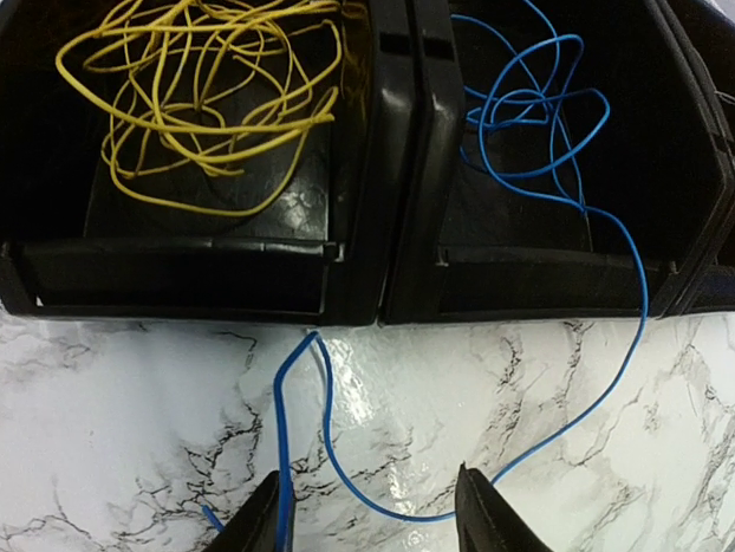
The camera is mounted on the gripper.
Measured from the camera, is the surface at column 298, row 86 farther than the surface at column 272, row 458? Yes
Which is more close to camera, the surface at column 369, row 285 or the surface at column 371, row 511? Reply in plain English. The closer one is the surface at column 369, row 285.
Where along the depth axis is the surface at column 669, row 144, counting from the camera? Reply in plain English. Roughly 11.6 cm from the viewpoint.
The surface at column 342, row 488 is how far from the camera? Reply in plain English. About 12.9 cm from the camera.
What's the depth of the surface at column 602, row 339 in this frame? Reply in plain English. The depth is 16.1 cm.
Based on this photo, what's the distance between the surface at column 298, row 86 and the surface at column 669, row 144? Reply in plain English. My estimate is 15.2 cm.
